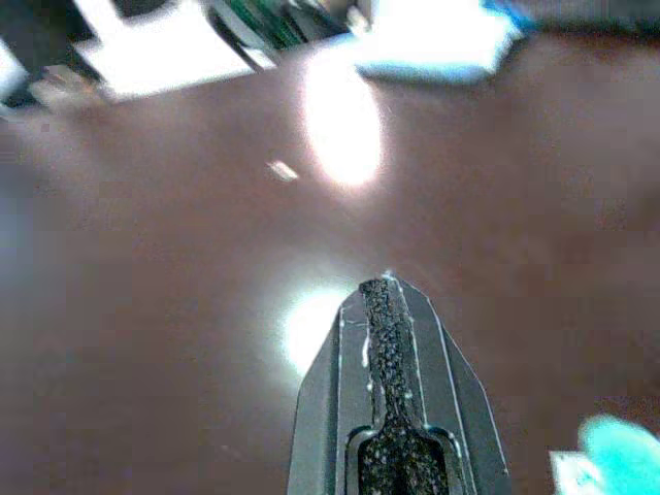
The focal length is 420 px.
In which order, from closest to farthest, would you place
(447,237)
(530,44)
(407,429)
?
(407,429), (447,237), (530,44)

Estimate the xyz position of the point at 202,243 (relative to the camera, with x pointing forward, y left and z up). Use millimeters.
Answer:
(359, 111, 2)

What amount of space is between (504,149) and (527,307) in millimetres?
163

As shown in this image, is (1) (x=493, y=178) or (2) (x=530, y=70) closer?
(1) (x=493, y=178)

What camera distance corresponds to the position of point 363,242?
319 millimetres

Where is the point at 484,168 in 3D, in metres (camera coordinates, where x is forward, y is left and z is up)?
(0.347, -0.124, 0.064)

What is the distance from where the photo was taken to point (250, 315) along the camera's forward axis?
0.959 feet

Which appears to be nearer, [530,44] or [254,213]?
[254,213]

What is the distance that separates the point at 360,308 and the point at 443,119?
361 millimetres

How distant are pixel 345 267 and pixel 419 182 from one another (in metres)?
0.105

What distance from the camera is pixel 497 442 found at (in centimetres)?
6.6

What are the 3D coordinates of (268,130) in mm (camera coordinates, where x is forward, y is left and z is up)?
(473, 73, 130)

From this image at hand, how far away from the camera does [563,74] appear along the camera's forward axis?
41.5cm

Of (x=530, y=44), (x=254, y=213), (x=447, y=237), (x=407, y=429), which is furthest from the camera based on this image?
(x=530, y=44)

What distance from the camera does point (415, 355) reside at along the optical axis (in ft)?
0.259

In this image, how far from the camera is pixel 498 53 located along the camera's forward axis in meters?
0.452

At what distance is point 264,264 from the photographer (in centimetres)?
32.5

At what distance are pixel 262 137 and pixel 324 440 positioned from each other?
1.423 ft

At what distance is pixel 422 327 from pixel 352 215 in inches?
10.27

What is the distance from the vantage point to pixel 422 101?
0.442m

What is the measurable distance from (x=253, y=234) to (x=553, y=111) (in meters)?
0.289

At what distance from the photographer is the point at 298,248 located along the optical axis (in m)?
0.330
